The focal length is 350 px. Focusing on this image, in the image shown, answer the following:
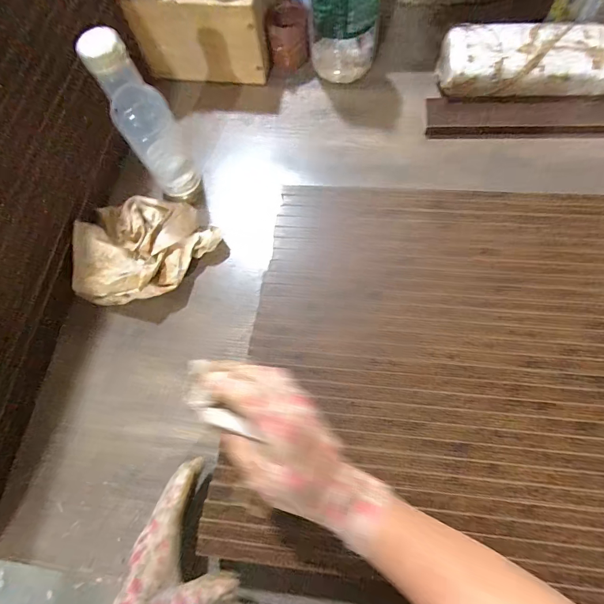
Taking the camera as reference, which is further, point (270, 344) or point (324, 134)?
point (324, 134)

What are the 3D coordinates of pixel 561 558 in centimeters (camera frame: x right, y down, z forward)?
(23.1, 22.8, 30.9)

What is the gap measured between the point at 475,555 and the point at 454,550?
0.01 m

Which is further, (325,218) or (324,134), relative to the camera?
(324,134)

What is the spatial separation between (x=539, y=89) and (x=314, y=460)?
0.60 metres

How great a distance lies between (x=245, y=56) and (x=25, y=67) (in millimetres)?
303

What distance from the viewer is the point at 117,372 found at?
0.44 m

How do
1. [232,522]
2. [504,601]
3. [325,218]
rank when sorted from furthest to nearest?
[325,218] > [232,522] > [504,601]

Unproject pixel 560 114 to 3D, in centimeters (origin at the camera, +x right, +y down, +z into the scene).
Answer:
(39.0, -28.2, 52.3)

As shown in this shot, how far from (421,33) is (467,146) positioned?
0.827ft

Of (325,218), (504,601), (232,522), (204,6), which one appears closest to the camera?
(504,601)

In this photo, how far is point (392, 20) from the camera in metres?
0.64

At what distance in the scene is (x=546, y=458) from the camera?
1.090ft

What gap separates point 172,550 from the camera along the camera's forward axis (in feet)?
1.05

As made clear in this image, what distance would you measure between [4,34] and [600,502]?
75.0cm

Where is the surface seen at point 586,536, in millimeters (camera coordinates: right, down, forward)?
(256, 211, 312)

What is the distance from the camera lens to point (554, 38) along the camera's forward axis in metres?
0.51

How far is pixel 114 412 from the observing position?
0.43 m

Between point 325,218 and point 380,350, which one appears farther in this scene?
point 325,218

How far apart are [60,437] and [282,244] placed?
1.186 feet

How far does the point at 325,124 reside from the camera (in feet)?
1.82

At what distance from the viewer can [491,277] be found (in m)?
0.39

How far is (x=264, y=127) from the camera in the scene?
563 millimetres
